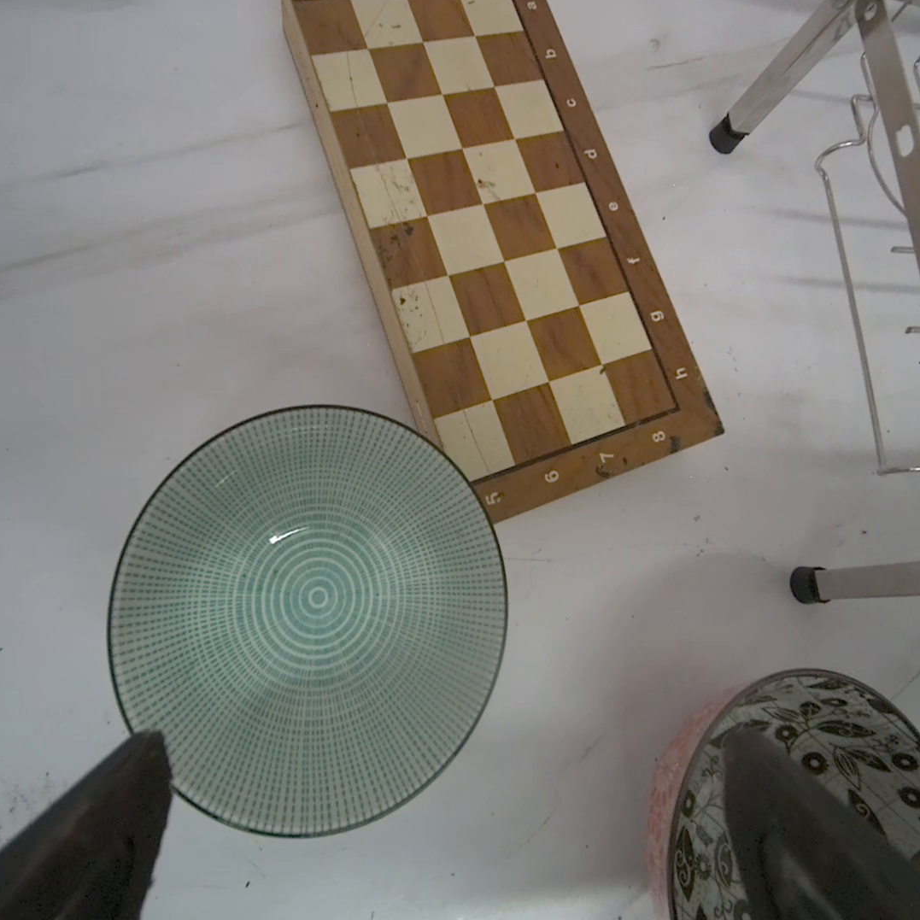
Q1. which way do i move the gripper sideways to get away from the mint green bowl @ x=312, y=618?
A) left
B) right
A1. B

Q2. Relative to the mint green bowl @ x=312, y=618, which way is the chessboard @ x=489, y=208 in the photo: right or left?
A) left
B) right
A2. B

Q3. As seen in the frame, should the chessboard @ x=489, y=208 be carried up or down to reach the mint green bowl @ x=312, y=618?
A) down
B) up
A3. A

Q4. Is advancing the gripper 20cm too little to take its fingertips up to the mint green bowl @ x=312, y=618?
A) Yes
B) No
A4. B

